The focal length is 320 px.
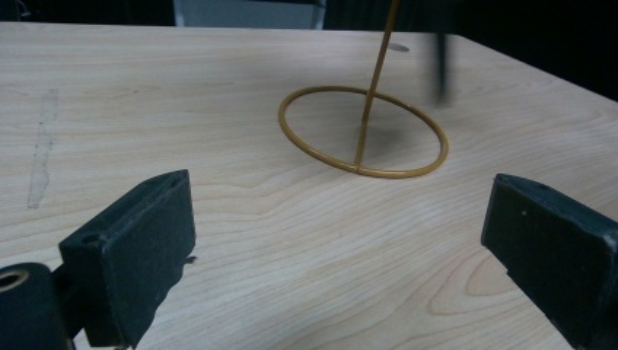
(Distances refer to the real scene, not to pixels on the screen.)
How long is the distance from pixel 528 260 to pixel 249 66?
0.36m

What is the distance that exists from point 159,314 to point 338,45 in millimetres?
459

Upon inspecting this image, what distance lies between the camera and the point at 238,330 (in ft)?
0.46

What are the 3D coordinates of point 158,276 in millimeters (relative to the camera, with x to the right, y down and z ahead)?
(-36, 24, 75)

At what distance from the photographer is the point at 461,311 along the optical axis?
163 millimetres

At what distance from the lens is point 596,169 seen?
1.010 feet

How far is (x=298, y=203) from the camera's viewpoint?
207 mm

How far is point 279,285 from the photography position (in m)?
0.16

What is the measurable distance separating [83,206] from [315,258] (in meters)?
0.14

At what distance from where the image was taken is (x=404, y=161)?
26.5 centimetres

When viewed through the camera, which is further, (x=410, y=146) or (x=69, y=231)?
(x=410, y=146)

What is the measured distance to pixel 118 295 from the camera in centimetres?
6.1

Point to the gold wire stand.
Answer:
(362, 131)

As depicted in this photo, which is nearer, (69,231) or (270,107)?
(69,231)

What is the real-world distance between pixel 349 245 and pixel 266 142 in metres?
0.11

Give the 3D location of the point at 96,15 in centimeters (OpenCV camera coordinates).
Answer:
(-98.6, -74.4, 145.8)

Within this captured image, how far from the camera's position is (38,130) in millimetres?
225

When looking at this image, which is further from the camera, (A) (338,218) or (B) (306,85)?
(B) (306,85)
